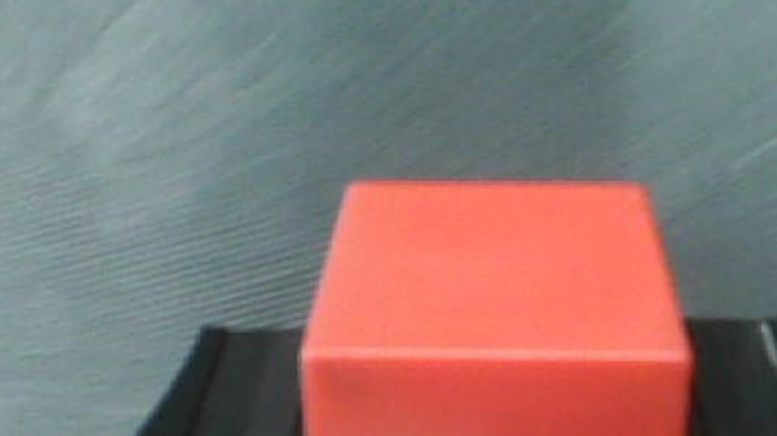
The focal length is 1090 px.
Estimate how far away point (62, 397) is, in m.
0.183
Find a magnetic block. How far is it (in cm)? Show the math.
Location: (498, 357)
Edge pixels: (304, 415), (685, 415)
Size in pixels = 685 - 304 = 381 px
Actual size ≈ 3.4 cm
Depth = focal length * actual size / size in pixels = 1090 * 3.4 / 381 = 9.7 cm
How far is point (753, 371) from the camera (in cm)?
10.4
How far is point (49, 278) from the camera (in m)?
0.185
